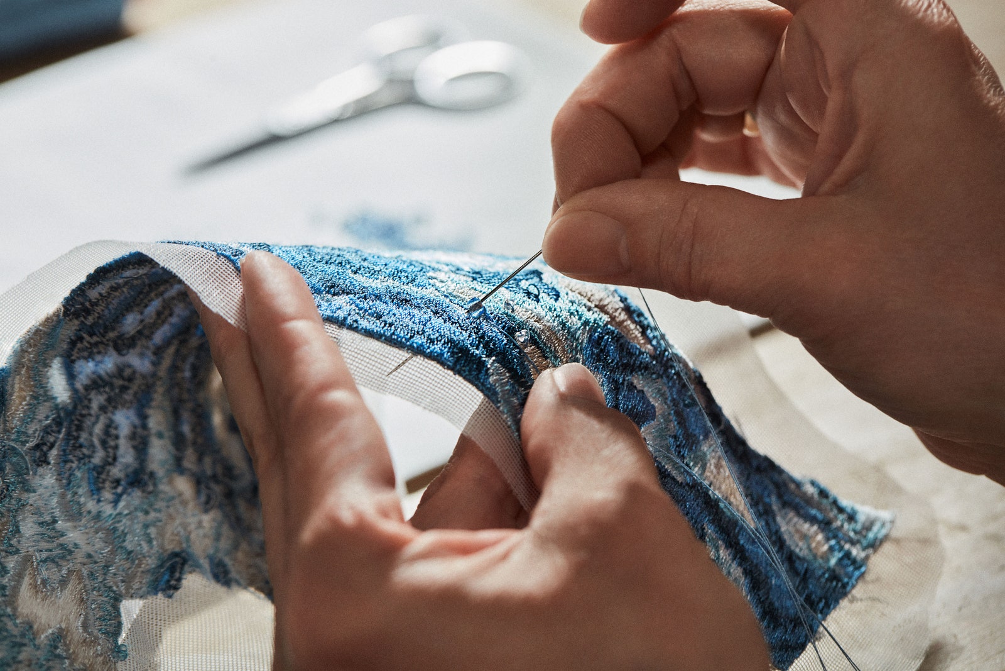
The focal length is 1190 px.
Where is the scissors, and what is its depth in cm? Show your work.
Position in the image: (396, 80)
Endpoints: (188, 170), (514, 46)
Size in pixels = sqrt((514 - 188)**2 + (170 - 46)**2) = 349 px
Actual size ~ 12.2 cm
Distance from the camera = focal length * actual size / size in pixels = 1190 * 12.2 / 349 = 41.6 cm
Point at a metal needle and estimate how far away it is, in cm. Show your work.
Position in the image: (502, 283)
Endpoints: (468, 311), (543, 249)
Size in pixels = sqrt((543 - 468)**2 + (311 - 249)**2) = 97 px
Actual size ~ 1.8 cm
Distance from the camera = focal length * actual size / size in pixels = 1190 * 1.8 / 97 = 22.1 cm
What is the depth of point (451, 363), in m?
0.207
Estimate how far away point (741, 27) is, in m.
0.267
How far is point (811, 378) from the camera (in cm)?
29.2
